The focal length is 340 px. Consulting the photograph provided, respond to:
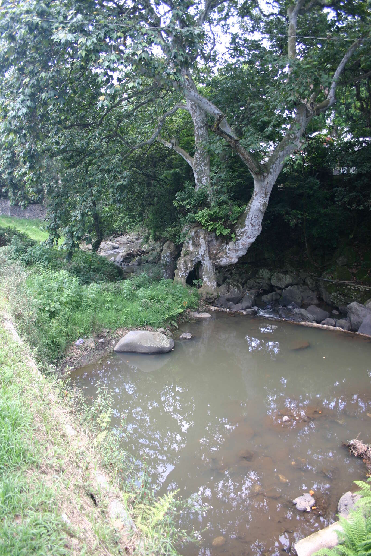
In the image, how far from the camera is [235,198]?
12.1 m

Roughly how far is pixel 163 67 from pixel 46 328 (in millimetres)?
6083

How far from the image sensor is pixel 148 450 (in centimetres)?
418

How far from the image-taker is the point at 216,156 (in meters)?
12.0

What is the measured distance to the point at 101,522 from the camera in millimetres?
2324

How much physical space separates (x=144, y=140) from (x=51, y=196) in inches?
158

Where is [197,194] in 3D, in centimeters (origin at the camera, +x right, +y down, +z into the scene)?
(37, -264, 1057)

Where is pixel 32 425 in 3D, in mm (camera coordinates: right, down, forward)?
(-1408, 1357, 3084)

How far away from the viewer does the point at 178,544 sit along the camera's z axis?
3.02 m

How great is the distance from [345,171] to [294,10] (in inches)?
205

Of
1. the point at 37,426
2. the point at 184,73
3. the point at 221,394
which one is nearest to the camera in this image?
the point at 37,426

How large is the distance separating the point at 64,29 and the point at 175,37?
2.70m

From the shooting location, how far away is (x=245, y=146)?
8820 mm

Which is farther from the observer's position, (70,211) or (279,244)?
(279,244)

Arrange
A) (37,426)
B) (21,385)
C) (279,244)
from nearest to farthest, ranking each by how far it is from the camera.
(37,426) → (21,385) → (279,244)

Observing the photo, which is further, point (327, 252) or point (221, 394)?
point (327, 252)

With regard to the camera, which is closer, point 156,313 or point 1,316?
point 1,316

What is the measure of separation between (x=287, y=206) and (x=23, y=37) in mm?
8692

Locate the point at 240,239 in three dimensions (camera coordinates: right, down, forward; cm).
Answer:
(165, -115, 1010)

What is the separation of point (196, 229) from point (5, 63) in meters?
6.35

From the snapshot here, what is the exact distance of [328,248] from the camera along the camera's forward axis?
11.7 metres

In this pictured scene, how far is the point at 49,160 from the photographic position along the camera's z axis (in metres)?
10.4

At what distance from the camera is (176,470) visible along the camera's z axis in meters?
3.88
